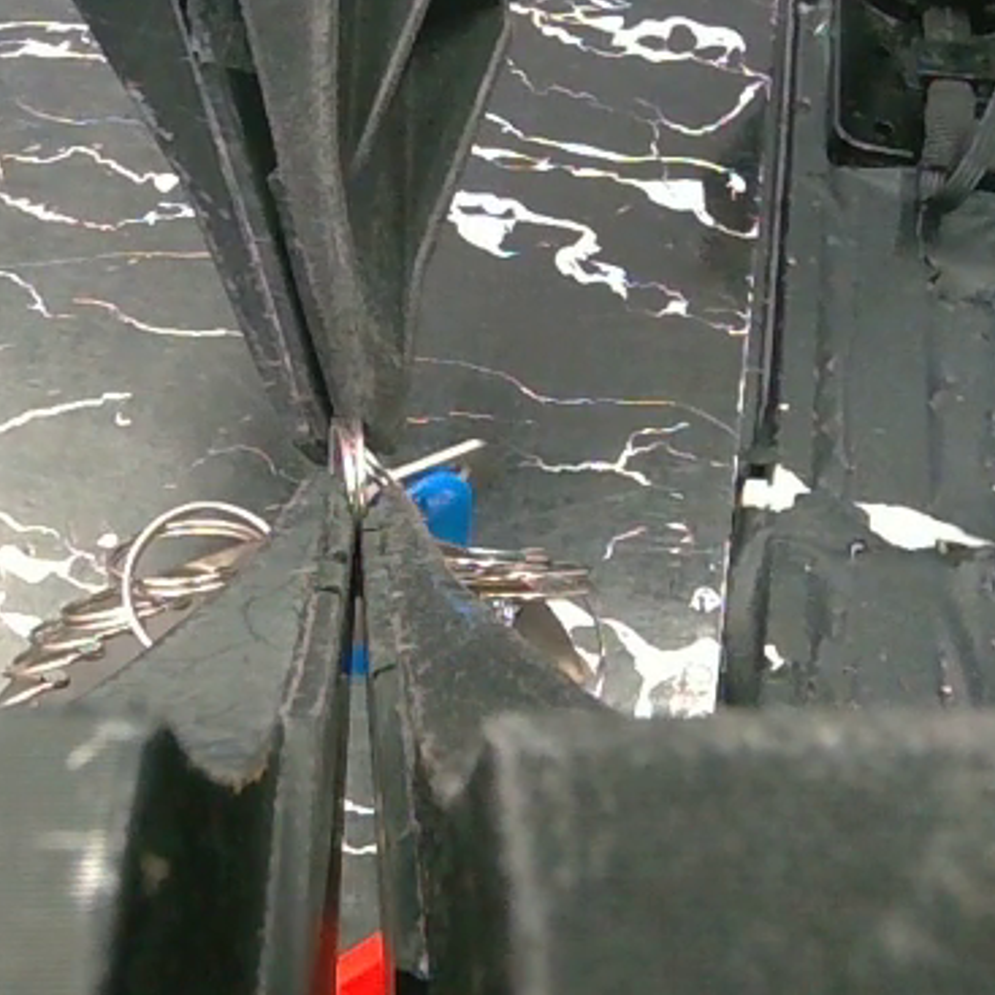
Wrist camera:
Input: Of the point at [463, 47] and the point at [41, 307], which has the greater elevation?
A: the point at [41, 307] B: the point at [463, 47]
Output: B
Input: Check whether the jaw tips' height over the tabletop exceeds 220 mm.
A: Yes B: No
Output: B
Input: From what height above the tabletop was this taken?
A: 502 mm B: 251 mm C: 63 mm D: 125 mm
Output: B
